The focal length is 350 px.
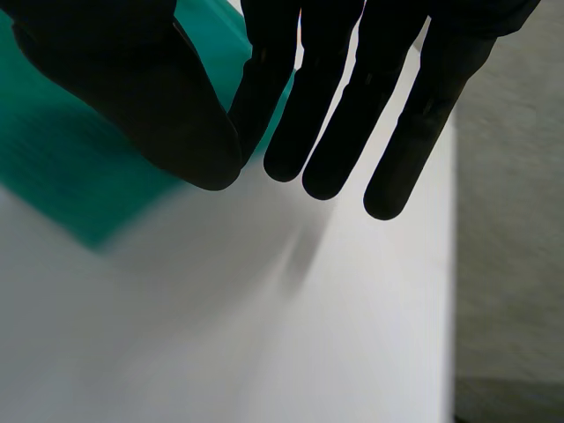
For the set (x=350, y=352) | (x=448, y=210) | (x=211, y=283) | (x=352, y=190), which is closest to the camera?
(x=211, y=283)

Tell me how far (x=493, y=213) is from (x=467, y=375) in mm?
629

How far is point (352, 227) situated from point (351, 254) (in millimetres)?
20

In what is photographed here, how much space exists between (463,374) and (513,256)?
0.518 m

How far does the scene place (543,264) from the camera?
76.2cm

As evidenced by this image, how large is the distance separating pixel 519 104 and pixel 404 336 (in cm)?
58.1

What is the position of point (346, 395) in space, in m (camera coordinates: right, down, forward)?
(0.036, 0.100, 0.184)

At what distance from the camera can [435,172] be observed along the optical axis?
36.4cm

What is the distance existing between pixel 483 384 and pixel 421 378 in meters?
1.103

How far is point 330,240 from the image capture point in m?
0.209

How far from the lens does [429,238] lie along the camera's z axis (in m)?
0.285

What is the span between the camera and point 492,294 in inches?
33.99

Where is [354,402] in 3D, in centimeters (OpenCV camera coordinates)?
(4.1, 10.4, 18.6)

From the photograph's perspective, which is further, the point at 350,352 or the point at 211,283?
the point at 350,352

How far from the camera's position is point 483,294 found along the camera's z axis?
0.875m

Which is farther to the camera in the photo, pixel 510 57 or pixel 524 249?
pixel 524 249

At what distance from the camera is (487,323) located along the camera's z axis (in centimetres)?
92.1

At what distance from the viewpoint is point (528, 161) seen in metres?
0.651

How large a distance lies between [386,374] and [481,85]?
0.595 meters

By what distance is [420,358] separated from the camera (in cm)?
22.3

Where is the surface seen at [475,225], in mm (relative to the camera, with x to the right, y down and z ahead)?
(439, 37, 771)

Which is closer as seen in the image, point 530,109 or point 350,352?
point 350,352

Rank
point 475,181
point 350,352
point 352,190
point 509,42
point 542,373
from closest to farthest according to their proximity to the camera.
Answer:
point 350,352, point 352,190, point 509,42, point 475,181, point 542,373
